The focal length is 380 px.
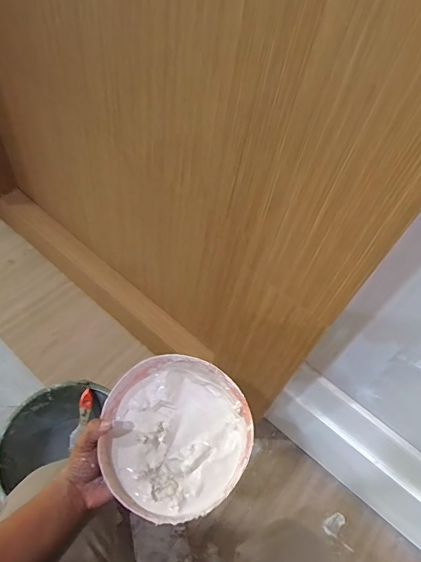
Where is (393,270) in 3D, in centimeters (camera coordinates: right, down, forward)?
(23.2, -1.3, 48.6)

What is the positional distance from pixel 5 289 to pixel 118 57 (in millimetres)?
786

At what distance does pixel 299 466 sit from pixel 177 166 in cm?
73.7

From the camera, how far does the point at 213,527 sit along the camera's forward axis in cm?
79.7

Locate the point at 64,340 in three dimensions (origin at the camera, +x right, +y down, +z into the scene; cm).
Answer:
(-39.7, 16.2, 104.5)

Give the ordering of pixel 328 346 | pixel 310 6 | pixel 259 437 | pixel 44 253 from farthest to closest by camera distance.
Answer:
1. pixel 44 253
2. pixel 259 437
3. pixel 328 346
4. pixel 310 6

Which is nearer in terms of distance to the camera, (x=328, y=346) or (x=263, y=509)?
(x=328, y=346)

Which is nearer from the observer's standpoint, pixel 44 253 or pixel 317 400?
pixel 317 400

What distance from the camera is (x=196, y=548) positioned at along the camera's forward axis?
0.78 meters

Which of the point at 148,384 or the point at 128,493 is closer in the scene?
the point at 128,493

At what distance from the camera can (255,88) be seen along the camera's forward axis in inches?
16.89

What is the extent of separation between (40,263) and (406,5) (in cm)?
113.6

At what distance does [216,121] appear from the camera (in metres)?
0.49

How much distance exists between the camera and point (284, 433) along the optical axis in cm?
93.3

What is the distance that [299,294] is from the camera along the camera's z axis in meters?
0.50

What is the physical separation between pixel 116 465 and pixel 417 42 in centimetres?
57.9

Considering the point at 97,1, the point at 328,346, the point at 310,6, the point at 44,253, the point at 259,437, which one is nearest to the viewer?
the point at 310,6

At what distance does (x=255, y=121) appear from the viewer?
1.492 feet

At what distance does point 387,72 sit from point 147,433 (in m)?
0.51

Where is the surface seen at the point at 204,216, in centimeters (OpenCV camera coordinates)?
(-0.9, -10.4, 62.6)

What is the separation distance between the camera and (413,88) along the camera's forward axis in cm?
28.2

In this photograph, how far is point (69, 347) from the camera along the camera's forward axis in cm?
104.0

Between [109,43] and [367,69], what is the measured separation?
393 mm
